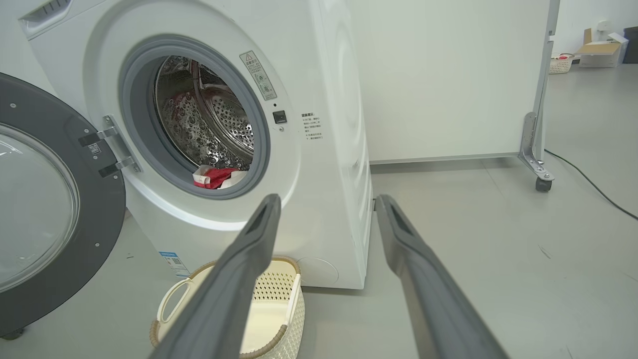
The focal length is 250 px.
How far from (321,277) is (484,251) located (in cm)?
39.8

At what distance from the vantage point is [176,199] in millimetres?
525

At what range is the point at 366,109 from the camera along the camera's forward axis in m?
0.869

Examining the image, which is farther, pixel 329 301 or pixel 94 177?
pixel 329 301

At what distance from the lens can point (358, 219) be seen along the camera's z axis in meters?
0.518

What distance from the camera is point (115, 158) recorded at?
0.467 meters

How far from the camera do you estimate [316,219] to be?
17.59 inches

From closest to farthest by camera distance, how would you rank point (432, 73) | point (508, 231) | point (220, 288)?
point (220, 288) < point (508, 231) < point (432, 73)

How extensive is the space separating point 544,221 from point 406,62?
23.05 inches

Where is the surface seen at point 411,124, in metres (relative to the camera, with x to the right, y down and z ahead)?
(0.333, -0.193, 0.862)

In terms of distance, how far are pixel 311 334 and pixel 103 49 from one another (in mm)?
631

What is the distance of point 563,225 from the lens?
594 millimetres

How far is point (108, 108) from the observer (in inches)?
17.50

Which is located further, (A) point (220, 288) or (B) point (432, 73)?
(B) point (432, 73)

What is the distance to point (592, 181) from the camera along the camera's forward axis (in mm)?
702

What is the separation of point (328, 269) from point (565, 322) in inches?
17.19

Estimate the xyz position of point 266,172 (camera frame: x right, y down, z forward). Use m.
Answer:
(-0.092, -0.012, 0.442)

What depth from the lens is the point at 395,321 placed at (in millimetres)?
481

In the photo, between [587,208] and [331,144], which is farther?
[587,208]

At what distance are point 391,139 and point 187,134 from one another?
2.197 feet

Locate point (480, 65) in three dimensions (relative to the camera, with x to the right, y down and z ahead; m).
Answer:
(0.490, -0.344, 0.718)

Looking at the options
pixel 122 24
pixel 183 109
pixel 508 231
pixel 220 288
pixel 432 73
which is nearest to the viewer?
pixel 220 288

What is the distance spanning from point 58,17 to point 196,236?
0.448m
